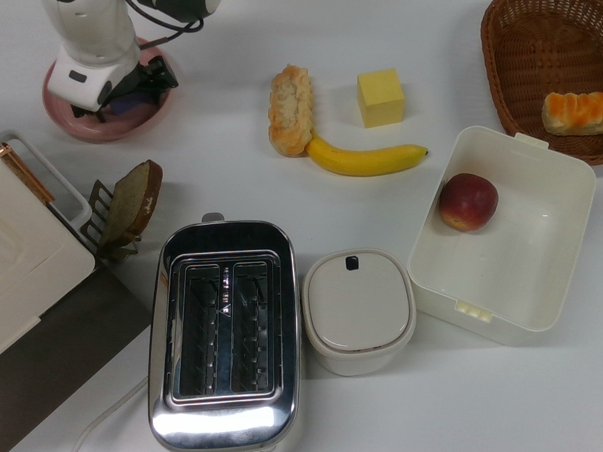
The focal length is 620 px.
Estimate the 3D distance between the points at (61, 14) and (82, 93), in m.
0.123
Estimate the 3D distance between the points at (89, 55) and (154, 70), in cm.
15.6
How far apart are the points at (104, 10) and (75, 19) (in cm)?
3.1
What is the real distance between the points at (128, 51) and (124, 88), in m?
0.085
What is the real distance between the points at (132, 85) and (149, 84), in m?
0.074
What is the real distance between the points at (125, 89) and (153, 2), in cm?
15.7
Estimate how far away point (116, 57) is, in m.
0.759
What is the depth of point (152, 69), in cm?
89.2
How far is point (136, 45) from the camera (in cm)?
79.3
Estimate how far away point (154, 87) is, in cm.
92.7
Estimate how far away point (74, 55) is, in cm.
75.0
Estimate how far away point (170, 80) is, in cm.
92.2
